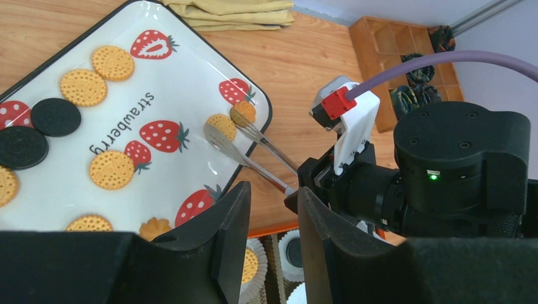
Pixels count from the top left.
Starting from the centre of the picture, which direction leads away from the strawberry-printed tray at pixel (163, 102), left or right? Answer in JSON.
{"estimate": "right"}
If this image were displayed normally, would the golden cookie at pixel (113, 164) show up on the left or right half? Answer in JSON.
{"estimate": "left"}
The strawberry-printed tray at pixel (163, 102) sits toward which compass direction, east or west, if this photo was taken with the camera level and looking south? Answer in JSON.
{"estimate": "east"}
